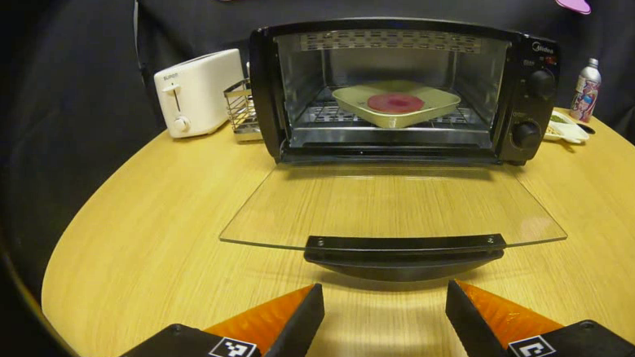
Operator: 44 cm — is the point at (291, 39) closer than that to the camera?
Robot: Yep.
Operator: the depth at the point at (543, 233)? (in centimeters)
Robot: Approx. 18.9 cm.
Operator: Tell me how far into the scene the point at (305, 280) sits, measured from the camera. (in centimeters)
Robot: Approx. 21.1 cm.
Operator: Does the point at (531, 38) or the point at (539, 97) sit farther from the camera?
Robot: The point at (539, 97).
